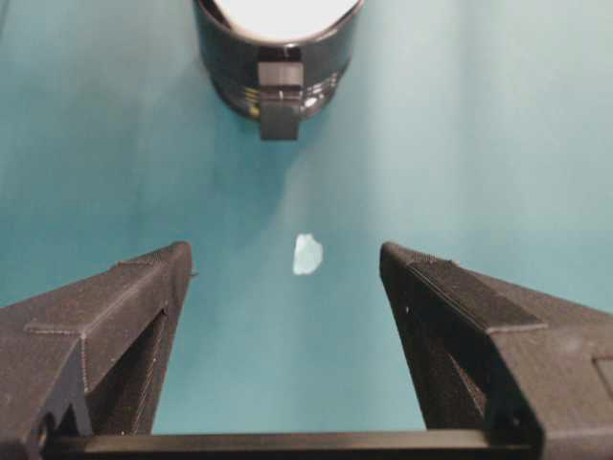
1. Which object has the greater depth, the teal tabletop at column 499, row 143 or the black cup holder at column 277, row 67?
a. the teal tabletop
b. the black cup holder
a. the teal tabletop
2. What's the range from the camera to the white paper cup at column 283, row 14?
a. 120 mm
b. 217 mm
b. 217 mm
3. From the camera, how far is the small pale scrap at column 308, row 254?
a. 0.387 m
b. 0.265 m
b. 0.265 m
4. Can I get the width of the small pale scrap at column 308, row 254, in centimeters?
1.3 cm
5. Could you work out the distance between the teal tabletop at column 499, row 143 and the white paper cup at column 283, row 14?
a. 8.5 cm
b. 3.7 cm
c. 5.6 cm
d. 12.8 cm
d. 12.8 cm
